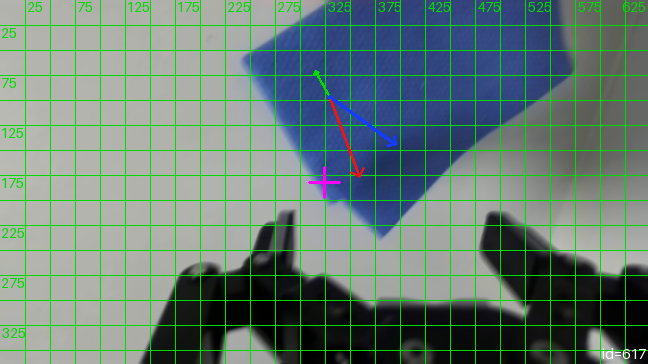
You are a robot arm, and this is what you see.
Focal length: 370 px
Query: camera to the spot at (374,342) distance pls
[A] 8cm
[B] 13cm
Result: [A] 8cm
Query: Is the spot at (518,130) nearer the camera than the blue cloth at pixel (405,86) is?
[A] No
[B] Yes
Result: [A] No
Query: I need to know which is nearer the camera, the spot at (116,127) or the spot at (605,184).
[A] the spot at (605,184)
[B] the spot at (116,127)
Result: [B] the spot at (116,127)
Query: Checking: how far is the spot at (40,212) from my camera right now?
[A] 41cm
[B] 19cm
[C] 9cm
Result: [B] 19cm
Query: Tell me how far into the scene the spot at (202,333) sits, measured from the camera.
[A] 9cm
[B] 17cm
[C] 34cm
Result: [A] 9cm
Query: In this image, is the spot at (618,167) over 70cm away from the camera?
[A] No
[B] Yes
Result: [A] No
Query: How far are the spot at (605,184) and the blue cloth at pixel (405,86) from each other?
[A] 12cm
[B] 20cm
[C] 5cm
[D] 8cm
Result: [B] 20cm
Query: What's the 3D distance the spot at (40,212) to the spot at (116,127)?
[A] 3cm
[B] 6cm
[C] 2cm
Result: [B] 6cm
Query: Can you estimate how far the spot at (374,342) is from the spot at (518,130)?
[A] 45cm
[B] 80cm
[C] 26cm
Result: [C] 26cm
